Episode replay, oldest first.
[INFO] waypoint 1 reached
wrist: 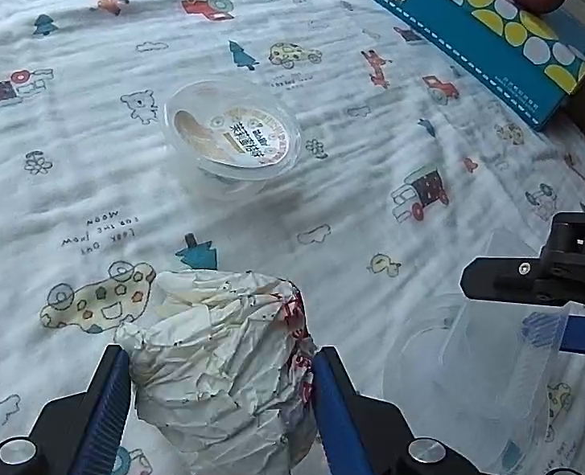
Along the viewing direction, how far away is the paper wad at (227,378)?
11 cm

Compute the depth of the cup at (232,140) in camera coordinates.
23 cm

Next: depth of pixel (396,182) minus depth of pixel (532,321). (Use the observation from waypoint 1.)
5 cm

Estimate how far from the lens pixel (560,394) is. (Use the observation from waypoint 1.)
25 cm

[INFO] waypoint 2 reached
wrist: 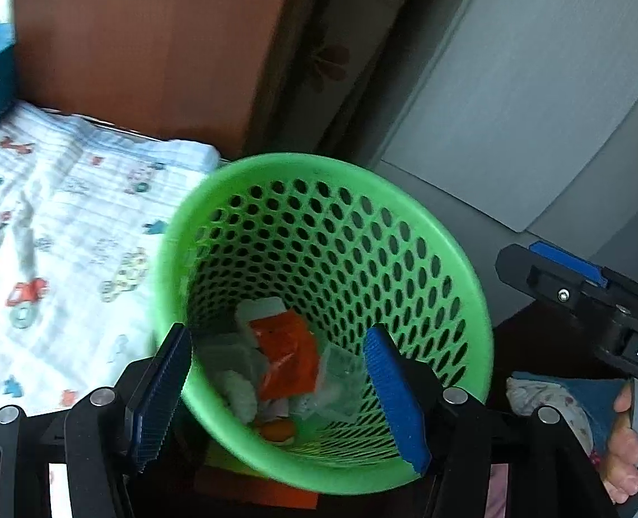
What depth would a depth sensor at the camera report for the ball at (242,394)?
33 cm

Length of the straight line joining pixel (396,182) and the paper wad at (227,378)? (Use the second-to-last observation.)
21 cm

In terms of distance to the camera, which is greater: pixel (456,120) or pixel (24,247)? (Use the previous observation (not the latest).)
pixel (456,120)

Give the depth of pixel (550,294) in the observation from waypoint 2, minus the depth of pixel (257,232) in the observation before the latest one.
-11 cm

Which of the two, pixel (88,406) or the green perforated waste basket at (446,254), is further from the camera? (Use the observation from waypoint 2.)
the green perforated waste basket at (446,254)

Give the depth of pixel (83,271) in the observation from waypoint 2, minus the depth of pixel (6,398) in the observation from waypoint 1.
7 cm

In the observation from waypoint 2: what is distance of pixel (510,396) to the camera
68 cm

